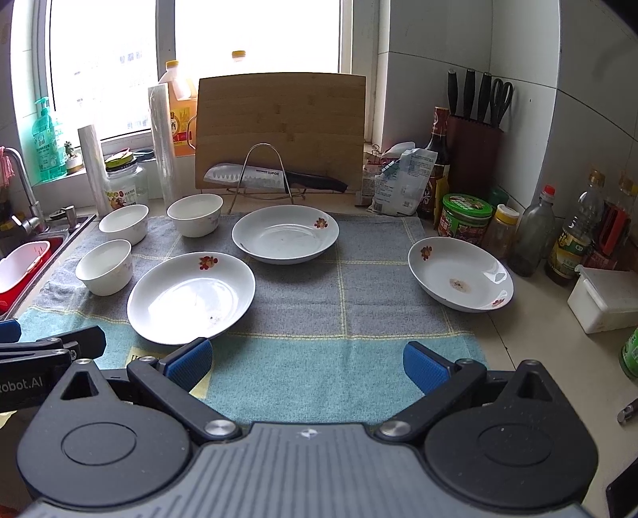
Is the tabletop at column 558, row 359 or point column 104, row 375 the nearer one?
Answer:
point column 104, row 375
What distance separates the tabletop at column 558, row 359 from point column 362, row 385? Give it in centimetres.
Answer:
31.0 centimetres
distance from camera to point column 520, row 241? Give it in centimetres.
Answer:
44.6 centimetres
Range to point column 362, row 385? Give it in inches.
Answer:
12.0 inches
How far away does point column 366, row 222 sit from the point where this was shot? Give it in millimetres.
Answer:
587 millimetres
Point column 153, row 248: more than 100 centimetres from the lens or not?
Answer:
no
